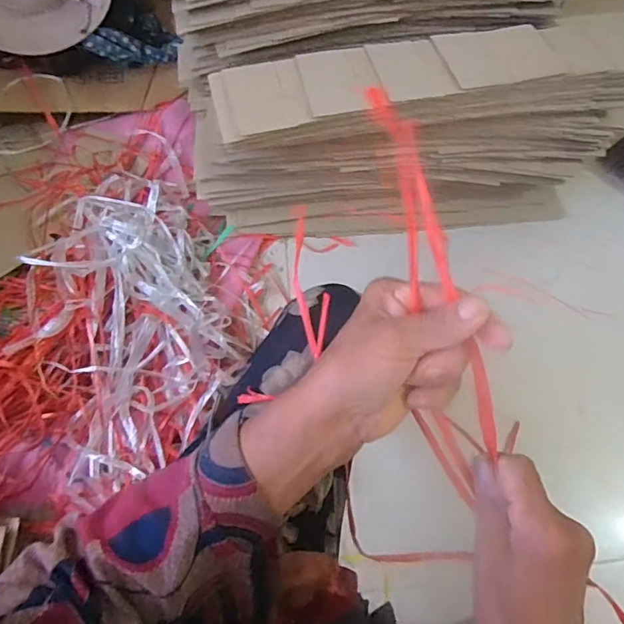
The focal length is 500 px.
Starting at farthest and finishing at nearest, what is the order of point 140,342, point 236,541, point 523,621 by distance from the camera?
point 140,342 > point 236,541 > point 523,621

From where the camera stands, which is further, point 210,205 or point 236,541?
point 210,205

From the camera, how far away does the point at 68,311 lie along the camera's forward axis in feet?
2.571

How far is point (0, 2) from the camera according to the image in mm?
885

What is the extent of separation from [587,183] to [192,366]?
0.908 meters

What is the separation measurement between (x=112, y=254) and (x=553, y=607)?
0.759 m

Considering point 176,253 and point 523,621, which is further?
point 176,253

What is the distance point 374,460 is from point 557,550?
57.7 cm

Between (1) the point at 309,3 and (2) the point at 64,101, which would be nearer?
(1) the point at 309,3

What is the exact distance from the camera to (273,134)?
0.709 metres

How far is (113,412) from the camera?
76.1 cm

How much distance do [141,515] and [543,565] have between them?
0.731 ft

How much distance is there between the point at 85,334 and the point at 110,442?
0.175m

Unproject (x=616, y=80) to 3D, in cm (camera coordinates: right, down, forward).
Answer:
(50.6, -38.7, 77.6)

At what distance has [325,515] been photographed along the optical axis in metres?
0.450

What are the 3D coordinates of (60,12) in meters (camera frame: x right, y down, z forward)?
(-0.507, -0.604, 0.948)

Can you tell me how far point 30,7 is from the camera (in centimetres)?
90.6

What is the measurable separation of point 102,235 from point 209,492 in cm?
66.7

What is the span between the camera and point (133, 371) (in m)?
0.775

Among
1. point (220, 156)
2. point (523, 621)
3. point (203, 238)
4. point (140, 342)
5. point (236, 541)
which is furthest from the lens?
point (203, 238)

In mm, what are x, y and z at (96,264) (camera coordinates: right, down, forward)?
(-347, -81, 804)

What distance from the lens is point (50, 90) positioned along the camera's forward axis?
994mm

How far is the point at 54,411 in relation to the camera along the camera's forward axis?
0.754m
